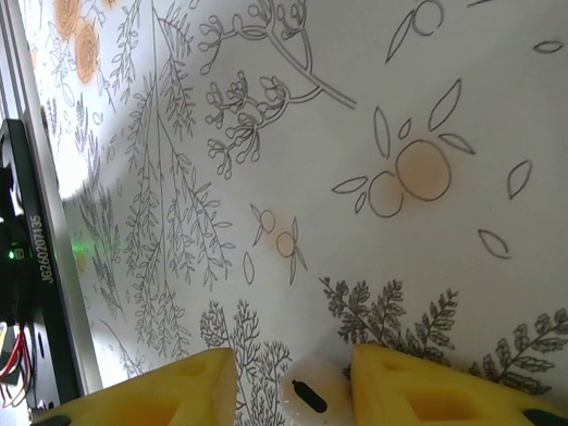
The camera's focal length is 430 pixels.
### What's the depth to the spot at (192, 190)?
~14.5 cm

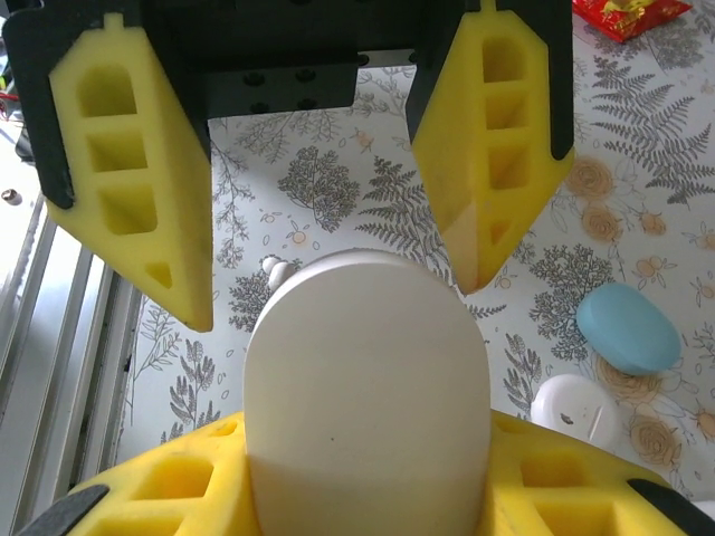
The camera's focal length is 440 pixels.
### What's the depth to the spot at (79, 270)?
~28.9 cm

